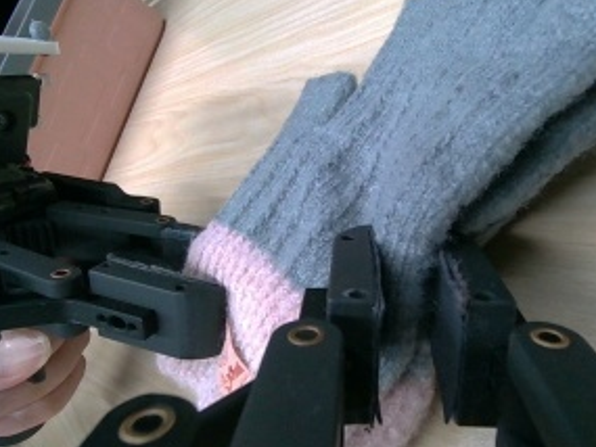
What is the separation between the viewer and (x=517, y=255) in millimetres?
101

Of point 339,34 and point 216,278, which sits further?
point 339,34

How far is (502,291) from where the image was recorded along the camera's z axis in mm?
71

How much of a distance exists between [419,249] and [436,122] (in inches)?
1.13

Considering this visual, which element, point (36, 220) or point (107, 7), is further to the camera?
point (107, 7)

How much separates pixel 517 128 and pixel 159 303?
0.105 m

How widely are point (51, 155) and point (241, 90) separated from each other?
19.1 cm

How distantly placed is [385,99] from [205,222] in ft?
0.461

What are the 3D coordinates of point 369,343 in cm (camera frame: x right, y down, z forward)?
(1.2, 1.9, 7.2)

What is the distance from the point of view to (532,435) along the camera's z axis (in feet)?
0.195

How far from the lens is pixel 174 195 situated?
0.287 m

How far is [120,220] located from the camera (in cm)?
18.4

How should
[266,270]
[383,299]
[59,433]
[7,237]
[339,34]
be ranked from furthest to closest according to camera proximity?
1. [59,433]
2. [339,34]
3. [7,237]
4. [266,270]
5. [383,299]

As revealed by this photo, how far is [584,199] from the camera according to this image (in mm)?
102

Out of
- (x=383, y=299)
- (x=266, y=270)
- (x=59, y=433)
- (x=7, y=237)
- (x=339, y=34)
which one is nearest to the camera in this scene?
(x=383, y=299)

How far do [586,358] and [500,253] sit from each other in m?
0.040

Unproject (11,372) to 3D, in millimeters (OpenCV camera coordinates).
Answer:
(-92, 49, 159)

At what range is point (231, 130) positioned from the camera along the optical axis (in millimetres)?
258

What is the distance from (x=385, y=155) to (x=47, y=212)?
0.142 m

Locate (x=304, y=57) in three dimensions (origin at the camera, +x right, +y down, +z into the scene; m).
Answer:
(0.004, -0.082, 0.226)

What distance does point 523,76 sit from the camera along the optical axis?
3.29 inches

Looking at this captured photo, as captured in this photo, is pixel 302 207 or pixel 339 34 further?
pixel 339 34

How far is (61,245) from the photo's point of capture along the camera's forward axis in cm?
19.3
